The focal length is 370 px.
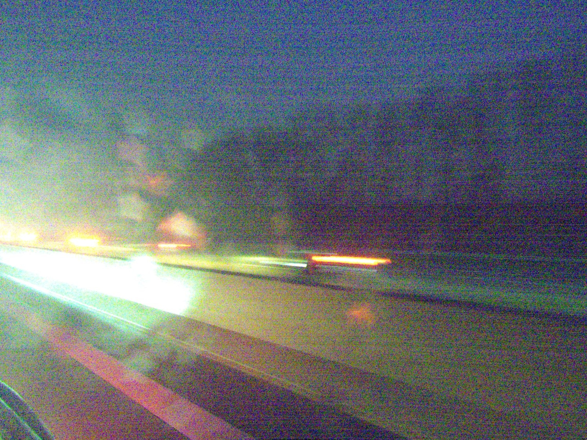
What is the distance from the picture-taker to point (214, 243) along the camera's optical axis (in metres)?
54.3

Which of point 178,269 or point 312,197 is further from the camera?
point 312,197

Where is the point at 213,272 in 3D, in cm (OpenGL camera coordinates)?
(-381, -243, -1763)

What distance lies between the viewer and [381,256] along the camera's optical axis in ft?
41.3

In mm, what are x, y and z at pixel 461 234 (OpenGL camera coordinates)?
(14936, -1274, -32154)

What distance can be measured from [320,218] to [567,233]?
26.1 meters

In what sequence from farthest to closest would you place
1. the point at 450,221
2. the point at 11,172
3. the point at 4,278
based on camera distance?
the point at 450,221 > the point at 4,278 > the point at 11,172

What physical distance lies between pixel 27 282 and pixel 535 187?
37090mm

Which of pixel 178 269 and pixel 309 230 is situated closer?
pixel 178 269

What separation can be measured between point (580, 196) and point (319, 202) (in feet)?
90.6

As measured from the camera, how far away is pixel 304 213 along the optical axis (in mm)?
48639

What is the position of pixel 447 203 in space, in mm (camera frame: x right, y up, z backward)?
(15767, 1647, -37107)

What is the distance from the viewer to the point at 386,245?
35812mm

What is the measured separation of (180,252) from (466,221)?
2559 cm

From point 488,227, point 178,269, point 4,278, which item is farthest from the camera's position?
point 488,227

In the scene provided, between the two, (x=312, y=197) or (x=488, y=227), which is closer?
(x=488, y=227)

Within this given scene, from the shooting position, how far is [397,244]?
34.8m

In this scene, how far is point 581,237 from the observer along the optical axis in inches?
1021

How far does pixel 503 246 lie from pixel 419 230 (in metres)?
7.97

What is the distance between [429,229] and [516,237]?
761 centimetres

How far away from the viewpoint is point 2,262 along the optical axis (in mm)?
12474

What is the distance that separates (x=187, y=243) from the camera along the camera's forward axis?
29.1 meters

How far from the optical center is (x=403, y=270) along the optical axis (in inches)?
491
